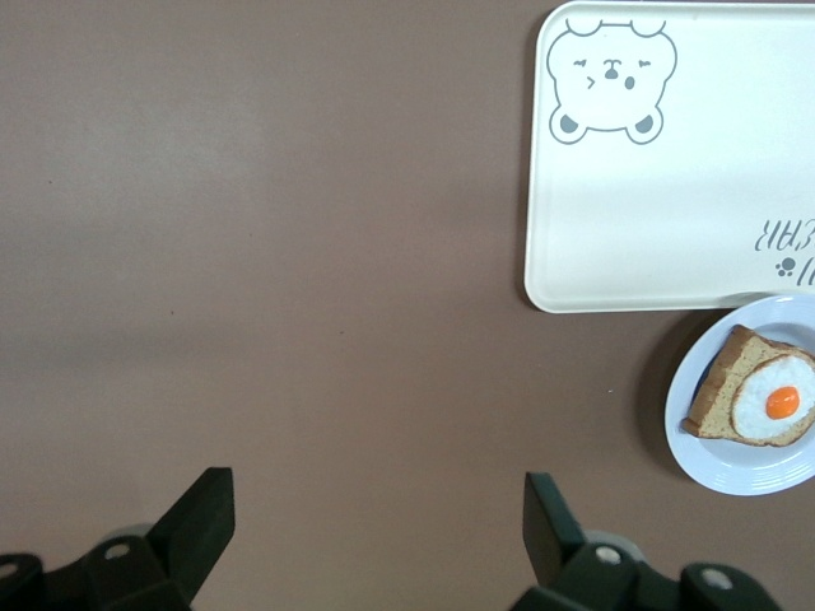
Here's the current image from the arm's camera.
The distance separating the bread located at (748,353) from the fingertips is 438 mm.
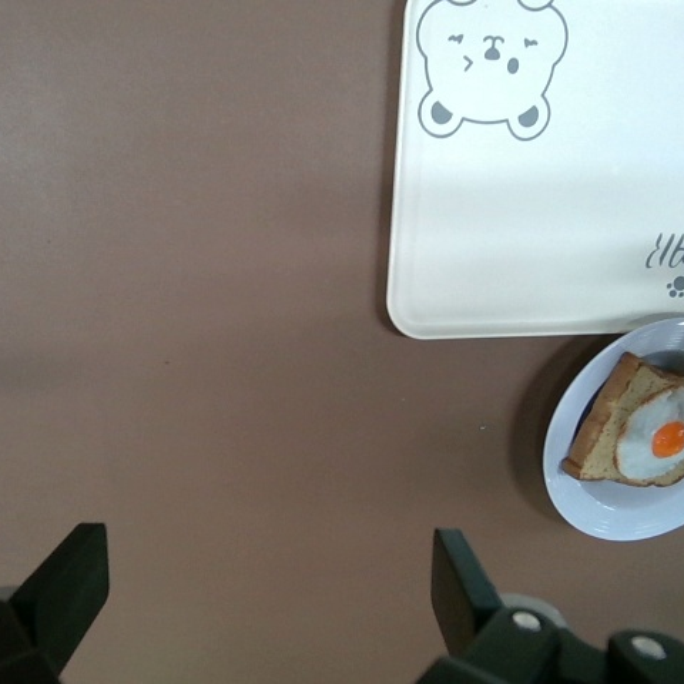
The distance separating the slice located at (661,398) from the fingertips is 433 mm.
